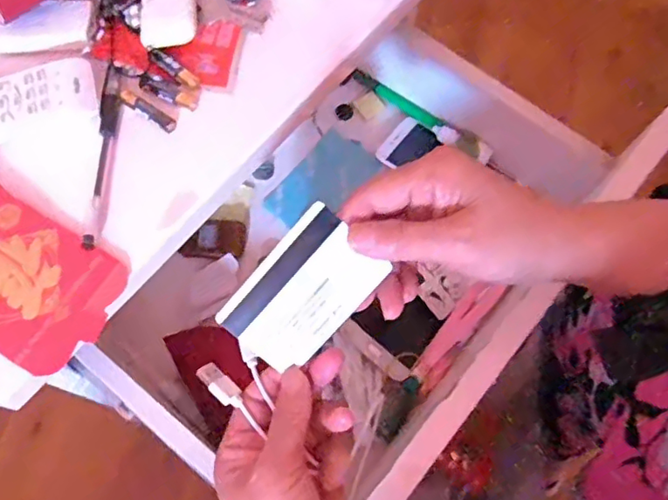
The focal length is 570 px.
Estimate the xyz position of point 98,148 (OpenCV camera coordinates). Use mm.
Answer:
(-156, -66, 372)

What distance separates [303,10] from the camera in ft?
1.391

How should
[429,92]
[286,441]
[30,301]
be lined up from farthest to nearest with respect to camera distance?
[429,92] → [30,301] → [286,441]

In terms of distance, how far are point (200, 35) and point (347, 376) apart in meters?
0.283

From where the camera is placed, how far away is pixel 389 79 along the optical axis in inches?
22.68

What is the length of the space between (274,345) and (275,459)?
0.062m

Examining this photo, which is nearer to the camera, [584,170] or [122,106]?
[122,106]

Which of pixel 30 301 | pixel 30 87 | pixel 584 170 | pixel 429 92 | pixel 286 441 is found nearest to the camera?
pixel 286 441

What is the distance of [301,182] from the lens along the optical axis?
545mm

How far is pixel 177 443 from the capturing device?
38.5 cm

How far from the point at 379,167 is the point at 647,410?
0.974 feet

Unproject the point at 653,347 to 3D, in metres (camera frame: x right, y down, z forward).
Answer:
(0.211, 0.066, 0.383)

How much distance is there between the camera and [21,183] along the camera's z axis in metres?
0.360

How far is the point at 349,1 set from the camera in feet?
1.413

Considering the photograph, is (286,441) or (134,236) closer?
(286,441)

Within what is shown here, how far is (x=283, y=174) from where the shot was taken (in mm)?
560

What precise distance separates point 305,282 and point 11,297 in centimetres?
18.1

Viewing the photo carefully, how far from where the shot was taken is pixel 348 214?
0.301m

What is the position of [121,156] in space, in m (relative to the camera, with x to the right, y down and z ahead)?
(-0.141, -0.061, 0.374)

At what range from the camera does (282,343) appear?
31.3 centimetres

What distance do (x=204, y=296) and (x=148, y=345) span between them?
0.207 ft

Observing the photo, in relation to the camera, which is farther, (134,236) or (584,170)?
(584,170)

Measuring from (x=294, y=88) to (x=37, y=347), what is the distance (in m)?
0.242
